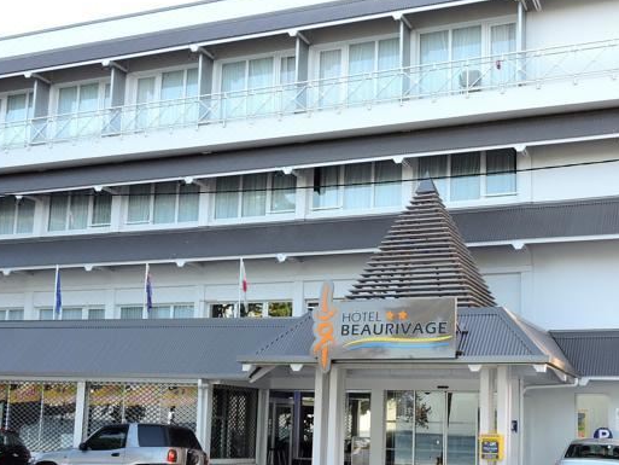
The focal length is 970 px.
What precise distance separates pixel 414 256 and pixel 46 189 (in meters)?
14.5

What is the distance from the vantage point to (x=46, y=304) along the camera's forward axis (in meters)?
31.5

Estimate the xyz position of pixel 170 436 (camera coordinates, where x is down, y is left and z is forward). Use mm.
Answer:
(4208, 2857, 20242)

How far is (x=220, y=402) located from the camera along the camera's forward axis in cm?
2519

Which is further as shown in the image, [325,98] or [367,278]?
[325,98]

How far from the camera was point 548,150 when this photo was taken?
83.8ft

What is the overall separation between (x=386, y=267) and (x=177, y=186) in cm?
1078

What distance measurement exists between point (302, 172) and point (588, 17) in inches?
361

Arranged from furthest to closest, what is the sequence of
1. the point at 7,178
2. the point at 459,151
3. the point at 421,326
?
the point at 7,178 → the point at 459,151 → the point at 421,326

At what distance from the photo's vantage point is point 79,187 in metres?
30.8

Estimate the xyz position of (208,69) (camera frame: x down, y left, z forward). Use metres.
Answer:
(-5.16, 3.20, 30.86)

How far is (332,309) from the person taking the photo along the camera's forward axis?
67.6 feet

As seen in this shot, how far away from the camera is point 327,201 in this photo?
28547 mm

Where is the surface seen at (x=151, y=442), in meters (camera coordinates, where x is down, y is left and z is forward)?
(4.31, 3.24, 20.15)

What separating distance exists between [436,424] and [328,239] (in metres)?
5.86

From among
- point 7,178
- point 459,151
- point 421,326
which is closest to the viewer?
point 421,326

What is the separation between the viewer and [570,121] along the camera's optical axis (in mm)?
24902

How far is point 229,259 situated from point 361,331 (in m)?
7.99

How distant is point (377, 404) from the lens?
24.7 metres

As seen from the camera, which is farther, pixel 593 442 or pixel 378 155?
pixel 378 155

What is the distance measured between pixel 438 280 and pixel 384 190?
698 centimetres

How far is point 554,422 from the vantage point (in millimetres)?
24045
